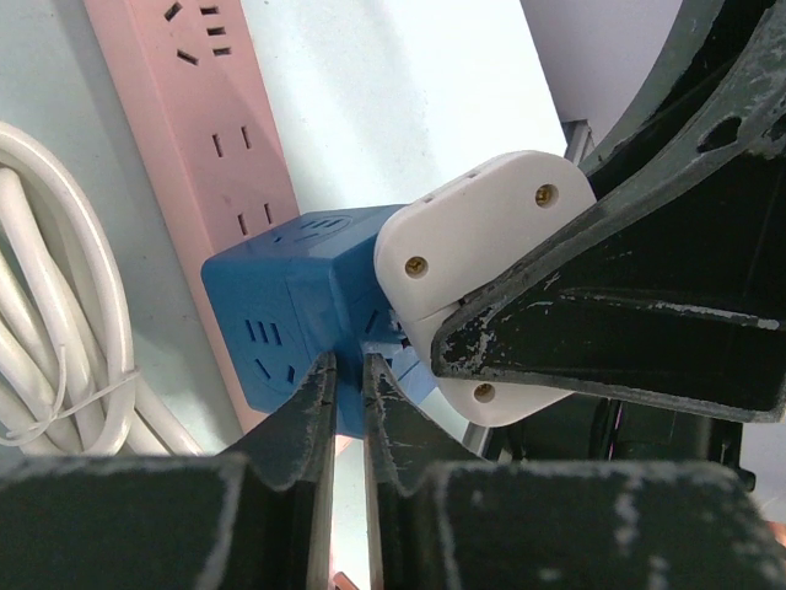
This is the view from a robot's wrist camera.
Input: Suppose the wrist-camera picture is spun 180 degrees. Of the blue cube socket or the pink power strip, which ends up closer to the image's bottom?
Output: the pink power strip
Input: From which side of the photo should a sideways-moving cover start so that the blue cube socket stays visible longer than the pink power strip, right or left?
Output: left
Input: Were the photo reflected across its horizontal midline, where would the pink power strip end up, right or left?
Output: left
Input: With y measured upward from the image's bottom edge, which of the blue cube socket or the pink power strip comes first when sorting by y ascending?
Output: the blue cube socket
